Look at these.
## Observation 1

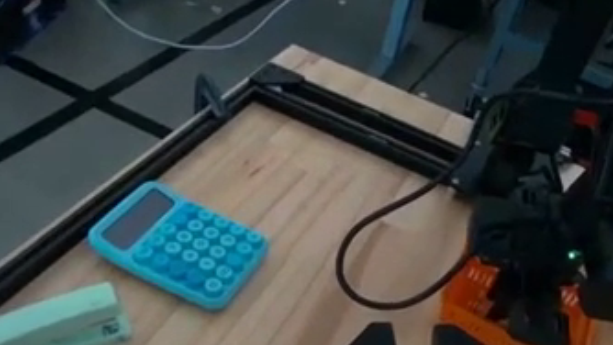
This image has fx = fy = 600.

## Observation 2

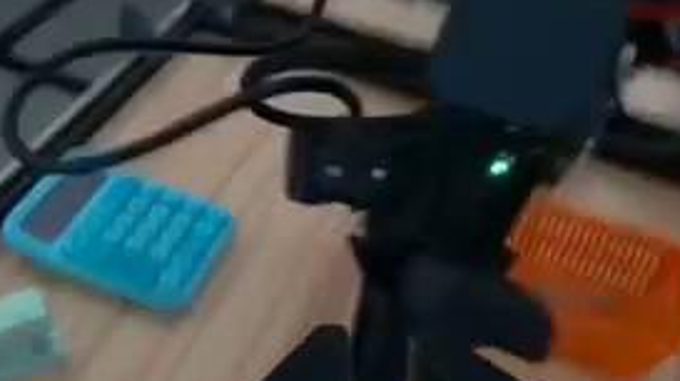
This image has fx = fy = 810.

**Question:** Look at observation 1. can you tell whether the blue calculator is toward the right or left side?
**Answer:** left

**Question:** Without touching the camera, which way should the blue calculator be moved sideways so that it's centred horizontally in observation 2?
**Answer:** right

